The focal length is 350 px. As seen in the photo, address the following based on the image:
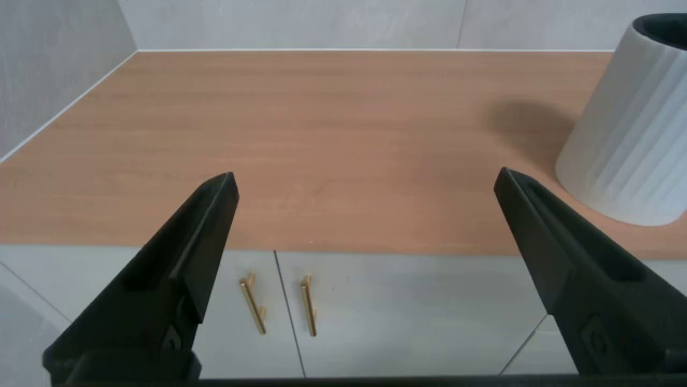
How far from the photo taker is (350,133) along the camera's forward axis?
55.4cm

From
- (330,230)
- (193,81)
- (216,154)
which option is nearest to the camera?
(330,230)

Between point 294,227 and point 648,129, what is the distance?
15.18 inches

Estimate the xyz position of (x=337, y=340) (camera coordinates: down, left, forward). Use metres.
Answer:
(0.245, 0.006, 0.606)

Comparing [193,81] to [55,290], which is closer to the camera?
[55,290]

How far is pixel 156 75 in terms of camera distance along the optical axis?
72.3 cm

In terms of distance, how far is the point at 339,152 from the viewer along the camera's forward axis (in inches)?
20.46

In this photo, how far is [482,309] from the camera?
51.1 cm

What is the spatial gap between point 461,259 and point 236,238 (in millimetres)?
257

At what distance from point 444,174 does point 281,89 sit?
36.3cm

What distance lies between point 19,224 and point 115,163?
13.1 cm

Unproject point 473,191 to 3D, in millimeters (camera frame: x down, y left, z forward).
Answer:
(-8, -172, 454)

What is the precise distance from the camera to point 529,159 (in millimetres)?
505

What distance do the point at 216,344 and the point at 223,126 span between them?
1.266 feet

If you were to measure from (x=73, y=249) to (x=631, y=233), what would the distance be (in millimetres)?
646

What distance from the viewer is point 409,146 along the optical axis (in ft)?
1.734

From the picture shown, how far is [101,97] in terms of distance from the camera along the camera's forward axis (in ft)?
2.139

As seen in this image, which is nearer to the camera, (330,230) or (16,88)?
(330,230)

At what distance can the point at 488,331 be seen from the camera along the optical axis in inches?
22.56

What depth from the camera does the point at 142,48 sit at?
82.3 cm

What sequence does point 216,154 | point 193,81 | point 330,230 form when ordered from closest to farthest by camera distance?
point 330,230, point 216,154, point 193,81

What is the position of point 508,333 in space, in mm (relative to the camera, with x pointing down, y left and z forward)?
(225, -278, 579)
